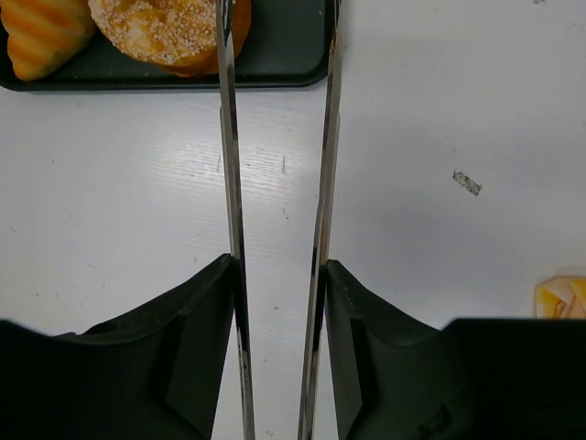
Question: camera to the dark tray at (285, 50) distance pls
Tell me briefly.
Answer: I'd estimate 13.0 inches.

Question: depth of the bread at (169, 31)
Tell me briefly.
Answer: 10.4 inches.

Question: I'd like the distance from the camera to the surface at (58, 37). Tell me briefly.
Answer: It's roughly 12.4 inches from the lens.

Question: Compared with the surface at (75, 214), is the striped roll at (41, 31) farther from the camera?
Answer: no

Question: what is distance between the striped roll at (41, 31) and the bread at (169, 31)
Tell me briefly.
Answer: Just about 5.3 inches.

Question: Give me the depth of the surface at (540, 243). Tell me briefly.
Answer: I'd say 13.3 inches.

